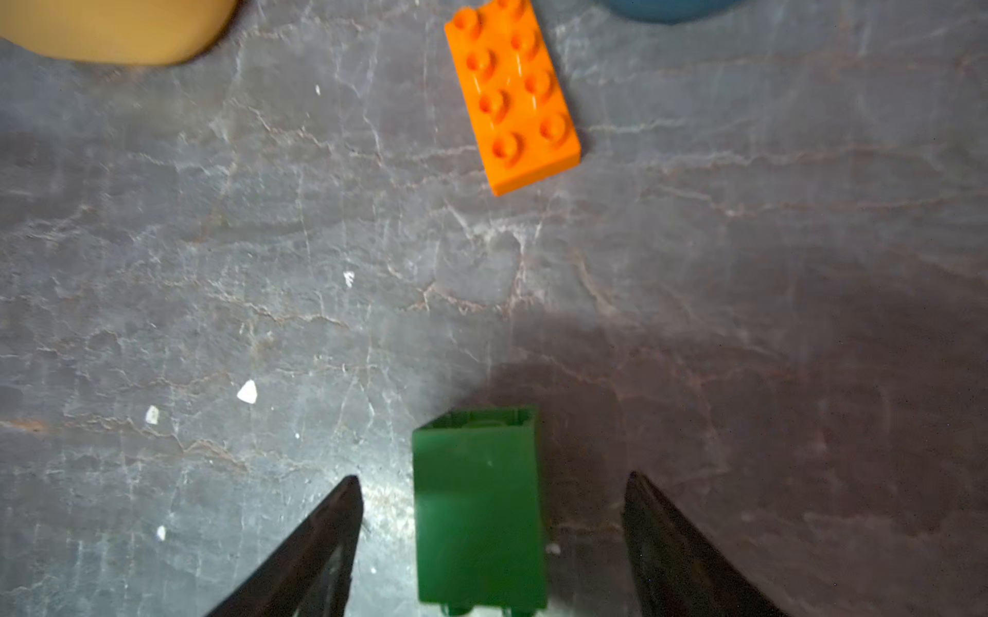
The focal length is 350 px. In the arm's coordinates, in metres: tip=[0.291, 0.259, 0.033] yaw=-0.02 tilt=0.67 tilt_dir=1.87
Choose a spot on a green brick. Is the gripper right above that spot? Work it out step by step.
Green brick: pixel (479, 512)
Where the gripper would land: (484, 497)
Offset right in the picture ~ 0.001 m
Offset up in the picture ~ 0.000 m
Picture right, in the arm's axes = (cos(yaw), sin(yaw)) = (cos(-0.02), sin(-0.02)) = (1.000, -0.020)
Picture up, in the arm's axes = (-sin(yaw), cos(yaw)) = (0.020, 1.000)
Move = offset right * picture right + offset up * picture up = 0.001 * (1.000, -0.020) + 0.000 * (0.020, 1.000) = (0.001, 0.000) m
Target = tip + move = (0.291, 0.259) + (0.001, 0.000) = (0.292, 0.259) m
Length of the move = sqrt(0.001**2 + 0.000**2) = 0.001 m
Lined up (within 0.02 m)? 0.001 < 0.02, so yes
